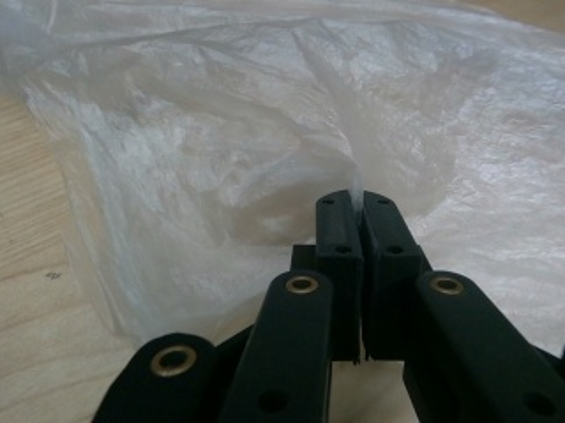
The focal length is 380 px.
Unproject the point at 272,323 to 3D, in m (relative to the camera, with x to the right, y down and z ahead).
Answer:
(-0.001, 0.018, 0.063)

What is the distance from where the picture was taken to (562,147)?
0.123 meters

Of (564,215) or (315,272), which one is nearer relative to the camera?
(315,272)

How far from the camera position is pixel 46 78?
135 millimetres

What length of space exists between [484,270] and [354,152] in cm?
5.2

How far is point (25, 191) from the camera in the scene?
12.7 cm

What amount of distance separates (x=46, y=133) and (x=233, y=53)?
0.070 meters

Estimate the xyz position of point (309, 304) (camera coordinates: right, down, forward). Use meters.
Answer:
(0.005, 0.016, 0.067)

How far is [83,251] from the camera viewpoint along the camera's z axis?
116 millimetres

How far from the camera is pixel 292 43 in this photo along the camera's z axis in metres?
0.144

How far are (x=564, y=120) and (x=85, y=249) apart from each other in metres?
0.159

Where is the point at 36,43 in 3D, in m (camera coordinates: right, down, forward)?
(-0.089, -0.061, 0.147)

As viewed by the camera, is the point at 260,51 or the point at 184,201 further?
the point at 260,51

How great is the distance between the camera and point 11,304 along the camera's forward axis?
0.110m

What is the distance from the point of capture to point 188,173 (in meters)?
0.109

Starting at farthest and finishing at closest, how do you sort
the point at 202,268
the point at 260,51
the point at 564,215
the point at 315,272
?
the point at 260,51
the point at 564,215
the point at 202,268
the point at 315,272

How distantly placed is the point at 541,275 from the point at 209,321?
0.312 feet

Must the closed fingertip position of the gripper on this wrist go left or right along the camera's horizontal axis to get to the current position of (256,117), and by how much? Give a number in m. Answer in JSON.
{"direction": "left", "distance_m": 0.028}

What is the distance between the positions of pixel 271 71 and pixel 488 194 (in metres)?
0.085

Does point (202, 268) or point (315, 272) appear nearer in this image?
point (315, 272)

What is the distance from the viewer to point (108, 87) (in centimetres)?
13.1

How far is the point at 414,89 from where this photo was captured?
5.36 inches

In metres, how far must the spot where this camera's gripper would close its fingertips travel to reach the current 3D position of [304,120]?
0.040

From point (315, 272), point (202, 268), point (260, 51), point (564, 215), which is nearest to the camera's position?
point (315, 272)

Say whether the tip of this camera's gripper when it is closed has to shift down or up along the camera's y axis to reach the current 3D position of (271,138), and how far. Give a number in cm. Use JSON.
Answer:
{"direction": "up", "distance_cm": 3.0}

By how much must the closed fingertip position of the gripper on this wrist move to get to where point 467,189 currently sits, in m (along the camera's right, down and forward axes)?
(0.041, -0.015, 0.008)

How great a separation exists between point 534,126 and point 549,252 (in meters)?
0.045
